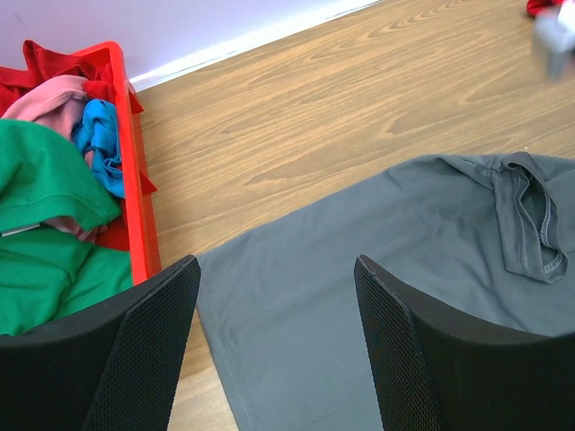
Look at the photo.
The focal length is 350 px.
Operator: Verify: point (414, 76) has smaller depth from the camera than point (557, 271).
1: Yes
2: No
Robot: 2: No
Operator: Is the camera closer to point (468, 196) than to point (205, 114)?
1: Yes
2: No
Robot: 1: Yes
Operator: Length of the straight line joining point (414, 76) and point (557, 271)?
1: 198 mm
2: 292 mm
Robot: 2: 292 mm
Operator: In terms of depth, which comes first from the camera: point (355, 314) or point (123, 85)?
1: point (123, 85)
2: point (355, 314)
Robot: 2: point (355, 314)
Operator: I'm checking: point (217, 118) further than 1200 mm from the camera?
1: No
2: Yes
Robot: 1: No
